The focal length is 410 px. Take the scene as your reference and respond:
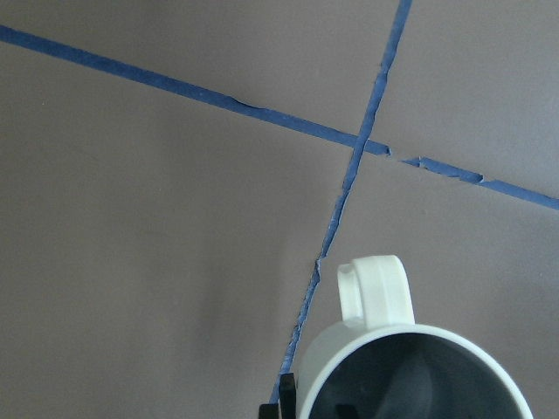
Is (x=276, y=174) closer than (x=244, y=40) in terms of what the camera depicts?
No

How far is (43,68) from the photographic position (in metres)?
0.28

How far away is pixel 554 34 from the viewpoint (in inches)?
13.69

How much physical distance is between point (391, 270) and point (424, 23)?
0.798 ft

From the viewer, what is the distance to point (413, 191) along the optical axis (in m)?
0.36

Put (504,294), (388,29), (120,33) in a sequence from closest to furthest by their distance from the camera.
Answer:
(120,33), (388,29), (504,294)

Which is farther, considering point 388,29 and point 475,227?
point 475,227

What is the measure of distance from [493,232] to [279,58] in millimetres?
258

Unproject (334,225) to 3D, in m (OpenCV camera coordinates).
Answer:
(0.047, 0.012, 0.352)

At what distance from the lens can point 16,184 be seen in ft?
0.97

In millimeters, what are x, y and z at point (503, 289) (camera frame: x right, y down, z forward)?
(224, 78, 406)

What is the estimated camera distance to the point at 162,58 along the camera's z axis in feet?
0.96

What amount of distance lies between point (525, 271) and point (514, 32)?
0.23 metres

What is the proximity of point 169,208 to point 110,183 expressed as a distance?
0.05 m

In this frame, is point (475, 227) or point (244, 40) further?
point (475, 227)

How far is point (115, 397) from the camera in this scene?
350 mm

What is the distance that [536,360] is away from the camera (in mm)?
440

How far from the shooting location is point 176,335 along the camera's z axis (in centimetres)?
34.8

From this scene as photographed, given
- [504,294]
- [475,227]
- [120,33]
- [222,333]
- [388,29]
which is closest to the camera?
[120,33]

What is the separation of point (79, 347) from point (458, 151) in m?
0.36

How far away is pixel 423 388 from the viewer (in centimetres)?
20.5

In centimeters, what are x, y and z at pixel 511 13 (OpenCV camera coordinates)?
(19.2, -16.5, 33.5)

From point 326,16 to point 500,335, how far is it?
1.169 feet
